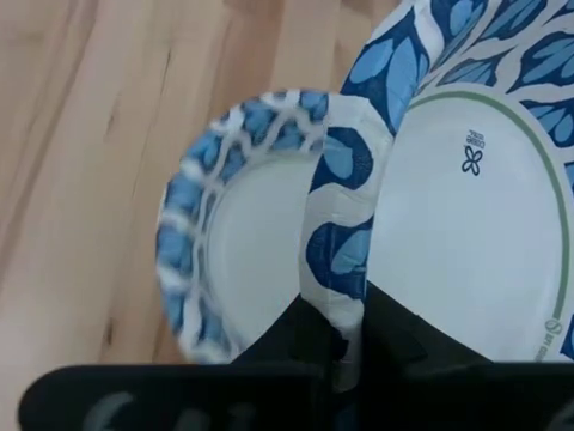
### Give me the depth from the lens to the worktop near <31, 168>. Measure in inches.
Around 8.1 inches

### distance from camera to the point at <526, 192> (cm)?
Around 15.9 centimetres

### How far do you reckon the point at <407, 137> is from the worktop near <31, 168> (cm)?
Around 18.9 centimetres

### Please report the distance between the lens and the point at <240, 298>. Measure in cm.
Around 21.3 centimetres

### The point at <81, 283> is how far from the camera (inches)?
Around 7.9 inches

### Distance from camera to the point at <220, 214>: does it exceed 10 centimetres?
Yes

